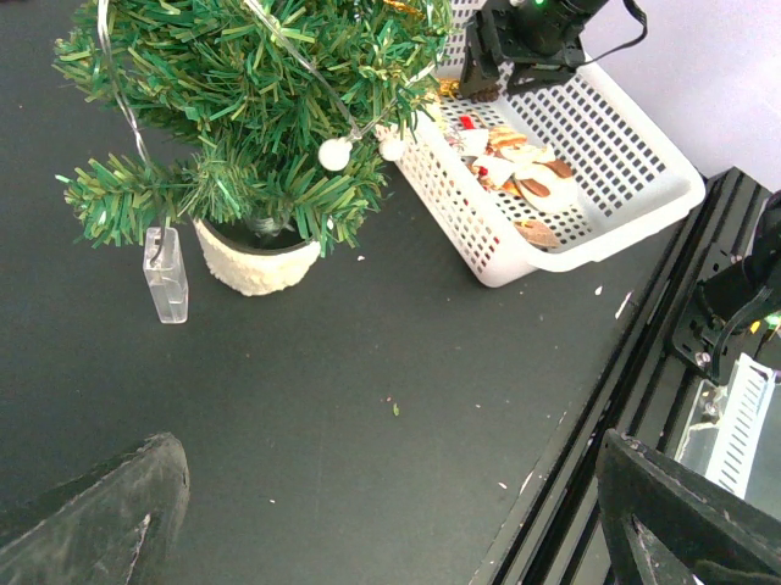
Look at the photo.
Input: Would pulling the white ball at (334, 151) toward the tree mean dragging it to the left in the image?
Output: Yes.
Input: If something struck the tree on its left as seen in the photo, would the tree move toward the edge or the middle of the frame?
Output: The middle.
